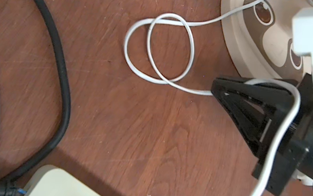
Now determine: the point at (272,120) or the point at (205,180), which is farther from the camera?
The point at (205,180)
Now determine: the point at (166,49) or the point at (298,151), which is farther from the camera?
The point at (166,49)
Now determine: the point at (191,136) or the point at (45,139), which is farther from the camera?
The point at (191,136)
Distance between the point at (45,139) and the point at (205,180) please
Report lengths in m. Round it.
0.18 metres
